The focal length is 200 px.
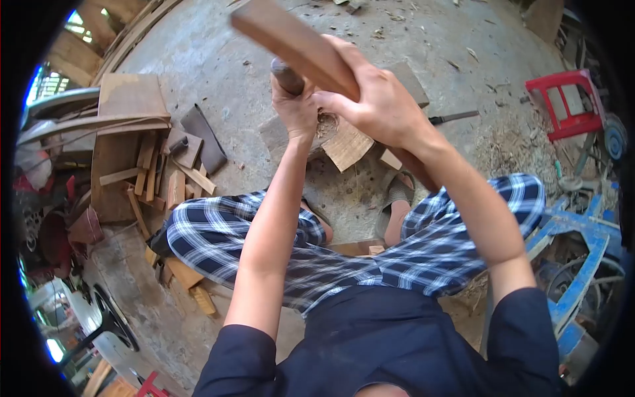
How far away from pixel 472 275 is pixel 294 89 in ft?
1.606

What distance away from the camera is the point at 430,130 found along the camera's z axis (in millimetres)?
180

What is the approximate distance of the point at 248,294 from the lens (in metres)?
0.224

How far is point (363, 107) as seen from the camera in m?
0.183

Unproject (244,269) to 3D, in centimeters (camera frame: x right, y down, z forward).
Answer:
(-10.7, 9.5, 25.2)

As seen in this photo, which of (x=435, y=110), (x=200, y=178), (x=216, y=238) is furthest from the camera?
(x=200, y=178)

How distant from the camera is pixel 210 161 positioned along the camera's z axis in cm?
64.4

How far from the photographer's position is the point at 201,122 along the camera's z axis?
62.9 centimetres

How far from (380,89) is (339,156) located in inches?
12.70

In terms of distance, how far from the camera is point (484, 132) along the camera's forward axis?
581 millimetres

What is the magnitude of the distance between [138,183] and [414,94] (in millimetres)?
1091

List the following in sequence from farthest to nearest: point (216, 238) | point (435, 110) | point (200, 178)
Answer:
point (200, 178) → point (435, 110) → point (216, 238)

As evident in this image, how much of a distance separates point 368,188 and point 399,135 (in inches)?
18.51

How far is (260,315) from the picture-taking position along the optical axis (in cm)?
20.4

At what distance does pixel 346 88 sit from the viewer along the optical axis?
0.188 metres

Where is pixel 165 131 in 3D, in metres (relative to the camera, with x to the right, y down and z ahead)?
(-0.673, -0.292, 0.634)

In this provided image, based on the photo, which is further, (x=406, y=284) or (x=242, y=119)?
(x=242, y=119)

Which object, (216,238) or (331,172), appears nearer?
(216,238)

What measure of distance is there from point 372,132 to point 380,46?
634 millimetres

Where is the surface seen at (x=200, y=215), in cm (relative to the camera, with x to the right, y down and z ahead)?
(-21.3, 2.7, 30.6)

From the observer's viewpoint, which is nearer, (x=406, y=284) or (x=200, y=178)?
(x=406, y=284)

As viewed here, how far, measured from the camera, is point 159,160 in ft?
2.181

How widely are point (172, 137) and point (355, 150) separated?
71.7cm
